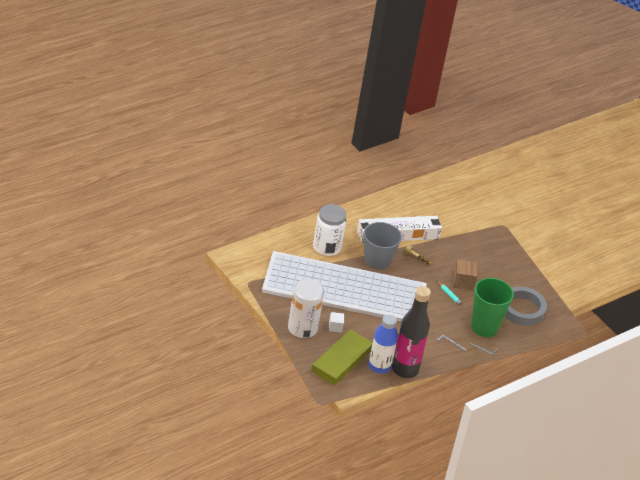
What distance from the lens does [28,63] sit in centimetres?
549.9

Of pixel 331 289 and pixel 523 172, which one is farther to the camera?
pixel 523 172

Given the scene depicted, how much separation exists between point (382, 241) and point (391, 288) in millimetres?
140

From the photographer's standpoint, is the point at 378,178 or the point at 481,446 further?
the point at 378,178

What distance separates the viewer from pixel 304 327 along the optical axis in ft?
11.899

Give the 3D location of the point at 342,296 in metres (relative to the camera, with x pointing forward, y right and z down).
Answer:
(3.747, 0.050, 0.126)

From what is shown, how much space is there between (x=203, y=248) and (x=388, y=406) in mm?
777

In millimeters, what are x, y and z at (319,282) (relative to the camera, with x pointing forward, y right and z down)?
(3768, -1, 95)

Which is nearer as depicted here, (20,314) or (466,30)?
(20,314)

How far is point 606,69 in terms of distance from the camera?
5893 millimetres

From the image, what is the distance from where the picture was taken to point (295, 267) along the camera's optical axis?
379.4 centimetres

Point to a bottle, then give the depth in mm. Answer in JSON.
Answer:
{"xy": [412, 336], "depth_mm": 3521}

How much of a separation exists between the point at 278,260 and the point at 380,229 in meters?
0.250

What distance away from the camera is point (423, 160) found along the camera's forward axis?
538.3 cm

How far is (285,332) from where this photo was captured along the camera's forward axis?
144.12 inches

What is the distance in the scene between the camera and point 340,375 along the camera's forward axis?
3.558 meters

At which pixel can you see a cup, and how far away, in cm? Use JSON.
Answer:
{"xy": [380, 244], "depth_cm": 388.1}

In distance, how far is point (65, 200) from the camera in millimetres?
5024

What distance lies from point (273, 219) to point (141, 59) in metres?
0.872
